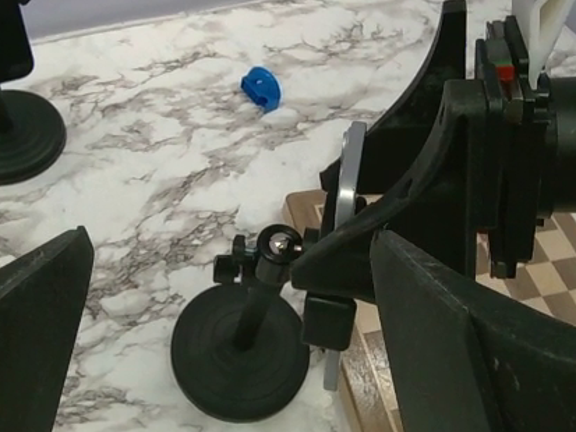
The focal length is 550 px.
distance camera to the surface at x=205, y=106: 59.0 centimetres
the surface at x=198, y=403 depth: 41.6 centimetres
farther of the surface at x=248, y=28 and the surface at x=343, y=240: the surface at x=248, y=28
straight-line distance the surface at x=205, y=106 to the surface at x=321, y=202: 17.8 centimetres
